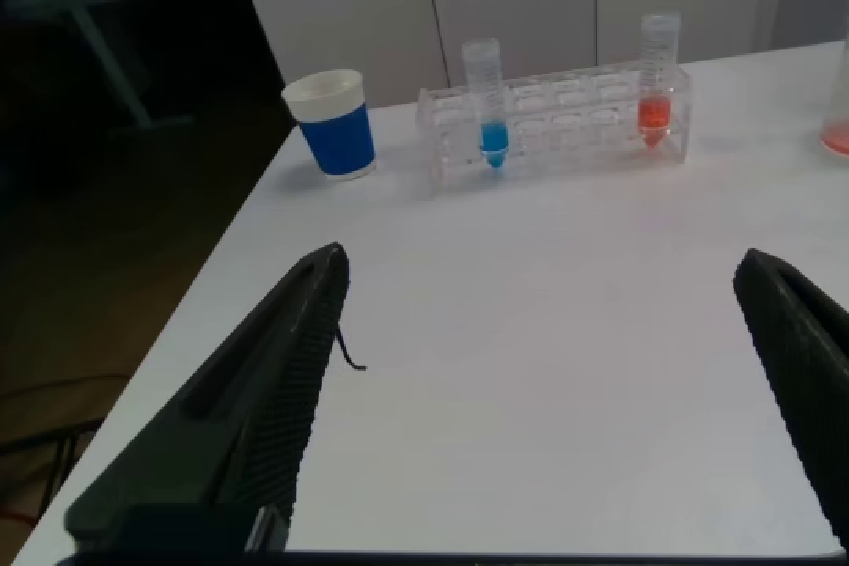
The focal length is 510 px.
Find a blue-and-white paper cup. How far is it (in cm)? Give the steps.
Pixel: (326, 102)
Edges: (319, 72), (337, 179)
Apparent size = sqrt((337 - 319)**2 + (179 - 72)**2) = 109 px
Real size ~ 10.7 cm
Depth = focal length * real size / apparent size = 510 * 10.7 / 109 = 50.1 cm
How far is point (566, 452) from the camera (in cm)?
26.7
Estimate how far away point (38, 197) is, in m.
2.478
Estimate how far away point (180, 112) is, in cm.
305.2
